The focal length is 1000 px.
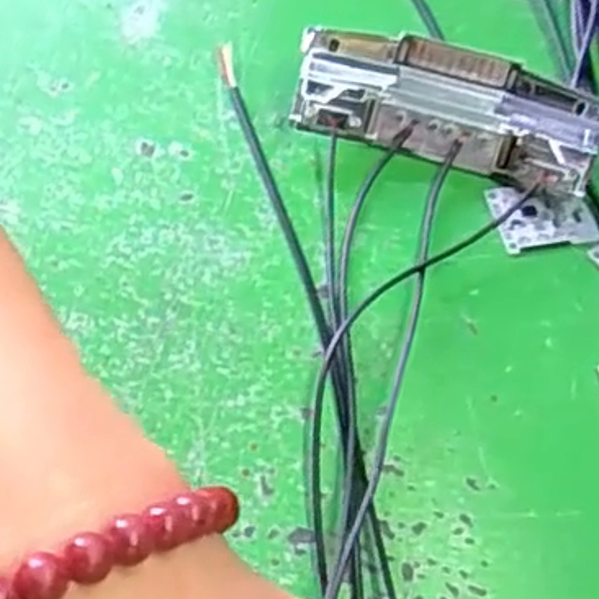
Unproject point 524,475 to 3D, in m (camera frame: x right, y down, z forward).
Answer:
(0.062, 0.048, 0.281)

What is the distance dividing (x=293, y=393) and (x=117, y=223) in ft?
0.26

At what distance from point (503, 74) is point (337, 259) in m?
0.09

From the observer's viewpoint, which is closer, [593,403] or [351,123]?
[593,403]

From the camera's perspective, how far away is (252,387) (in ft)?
0.94

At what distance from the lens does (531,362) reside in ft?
0.99

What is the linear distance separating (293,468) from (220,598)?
0.330 ft

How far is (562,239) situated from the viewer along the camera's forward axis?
326 millimetres

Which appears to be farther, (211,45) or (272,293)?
(211,45)

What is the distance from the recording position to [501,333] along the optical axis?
0.31m

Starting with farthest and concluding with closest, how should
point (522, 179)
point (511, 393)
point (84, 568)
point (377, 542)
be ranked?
point (522, 179) → point (511, 393) → point (377, 542) → point (84, 568)

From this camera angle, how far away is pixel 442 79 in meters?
0.34

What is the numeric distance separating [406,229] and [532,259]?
0.04 meters

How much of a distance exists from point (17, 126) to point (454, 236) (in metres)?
0.15

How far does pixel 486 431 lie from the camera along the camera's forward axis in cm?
28.6

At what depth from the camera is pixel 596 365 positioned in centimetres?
30.1

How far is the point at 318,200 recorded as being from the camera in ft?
1.06

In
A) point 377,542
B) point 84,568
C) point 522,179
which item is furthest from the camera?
point 522,179

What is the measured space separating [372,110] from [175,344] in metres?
0.10

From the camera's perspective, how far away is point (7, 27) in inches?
13.72

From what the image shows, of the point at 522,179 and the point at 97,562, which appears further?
the point at 522,179

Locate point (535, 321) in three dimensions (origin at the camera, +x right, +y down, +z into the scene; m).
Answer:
(0.071, 0.007, 0.308)

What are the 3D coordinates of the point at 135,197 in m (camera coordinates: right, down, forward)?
(-0.052, -0.033, 0.317)
